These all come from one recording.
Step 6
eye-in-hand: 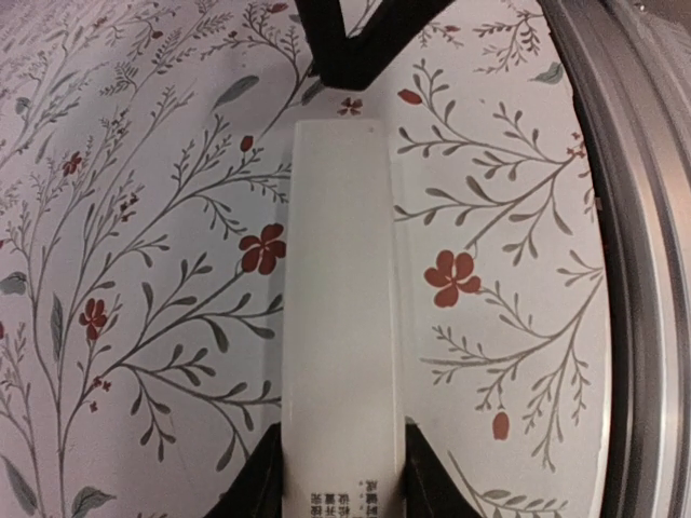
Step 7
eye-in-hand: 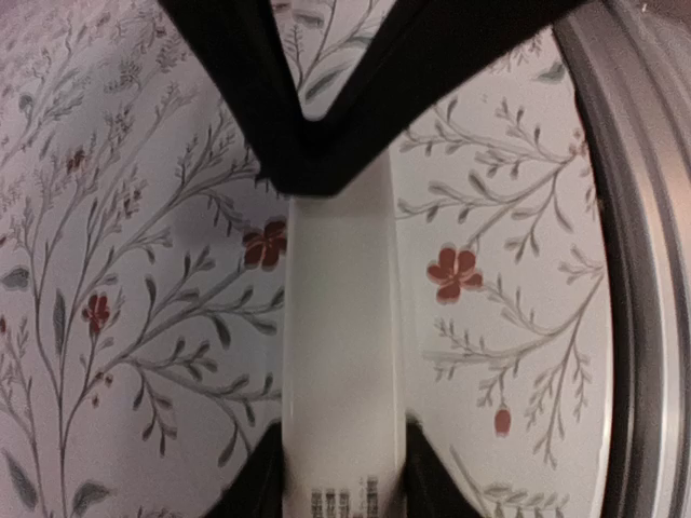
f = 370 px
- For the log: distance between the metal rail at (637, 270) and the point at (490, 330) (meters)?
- That's roughly 0.070 m.
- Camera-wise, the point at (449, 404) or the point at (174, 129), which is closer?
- The point at (449, 404) is in front.
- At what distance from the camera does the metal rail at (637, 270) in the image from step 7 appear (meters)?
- 0.110 m, roughly.
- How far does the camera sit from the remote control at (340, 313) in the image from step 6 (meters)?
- Its depth is about 0.086 m.
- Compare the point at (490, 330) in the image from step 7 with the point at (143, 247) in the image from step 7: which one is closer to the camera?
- The point at (490, 330) in the image from step 7.
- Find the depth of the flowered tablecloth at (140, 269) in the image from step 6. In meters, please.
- About 0.124 m from the camera.
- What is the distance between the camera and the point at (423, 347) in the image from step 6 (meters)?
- Approximately 0.106 m.
